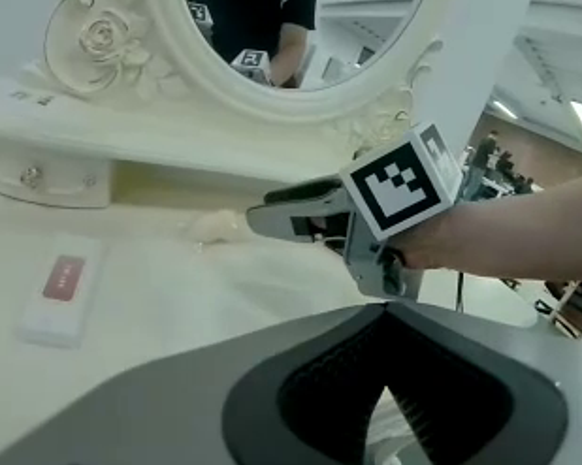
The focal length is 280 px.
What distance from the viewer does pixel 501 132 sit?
11.295 feet

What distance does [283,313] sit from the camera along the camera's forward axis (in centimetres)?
32.0

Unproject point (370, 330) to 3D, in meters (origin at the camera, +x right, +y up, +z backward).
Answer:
(0.025, -0.034, -0.096)

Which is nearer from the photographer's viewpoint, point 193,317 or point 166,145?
point 193,317

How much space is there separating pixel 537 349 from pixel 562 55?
3.969m

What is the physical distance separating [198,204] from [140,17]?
0.277 m

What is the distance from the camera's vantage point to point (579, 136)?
8.545ft

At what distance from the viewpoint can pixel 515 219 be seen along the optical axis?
0.182 metres

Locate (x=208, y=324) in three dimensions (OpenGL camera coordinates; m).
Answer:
(-0.079, -0.087, -0.281)

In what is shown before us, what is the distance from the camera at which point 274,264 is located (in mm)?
387

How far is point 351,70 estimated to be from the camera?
0.485 metres

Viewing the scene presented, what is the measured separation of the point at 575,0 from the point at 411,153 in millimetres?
3089

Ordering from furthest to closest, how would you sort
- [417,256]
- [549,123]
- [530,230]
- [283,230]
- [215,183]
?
[549,123], [215,183], [283,230], [417,256], [530,230]

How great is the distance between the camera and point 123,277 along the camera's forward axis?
29.0 cm

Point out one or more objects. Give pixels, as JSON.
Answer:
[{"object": "box", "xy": [63, 294]}]

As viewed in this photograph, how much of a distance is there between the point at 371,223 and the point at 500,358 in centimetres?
15.4

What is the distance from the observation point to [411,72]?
48.1 cm

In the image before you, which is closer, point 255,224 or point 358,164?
point 358,164
